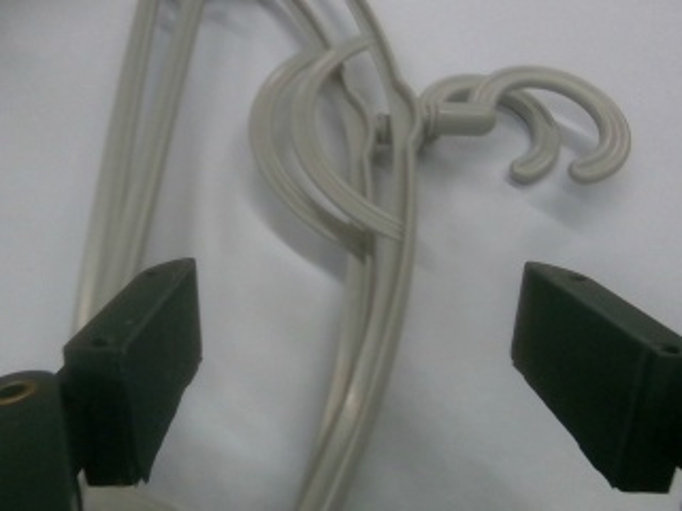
### How much farther than point (582, 299) is point (676, 190) from the camera (centimeters)?
11.5 centimeters

### Tell me which of point (410, 411) and point (160, 107) is more distant from the lens.
Point (160, 107)

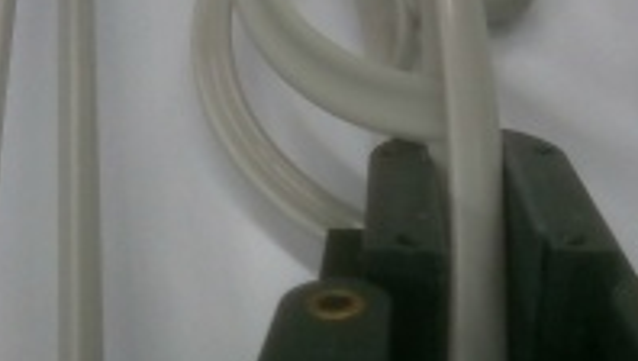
### How much farther than point (381, 333) is point (304, 175) from the camera (centimeters)?
10.0 centimeters

### Tell me which of point (320, 233) and point (478, 33) is more distant from the lens.
Point (320, 233)

